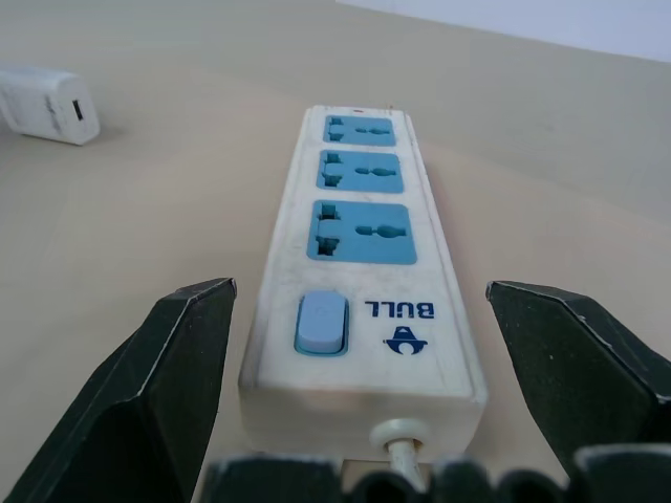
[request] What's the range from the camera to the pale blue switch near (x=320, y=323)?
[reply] Approximately 10.1 centimeters.
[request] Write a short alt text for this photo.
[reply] A white power strip with blue outlet panels lies on a pale surface between two dark gripper fingers.
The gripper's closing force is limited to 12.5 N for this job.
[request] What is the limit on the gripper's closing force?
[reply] 12.5 N
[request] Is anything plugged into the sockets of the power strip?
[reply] No, all of the sockets are empty.
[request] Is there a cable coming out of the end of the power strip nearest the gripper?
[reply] Yes, a white cable comes out of that end.
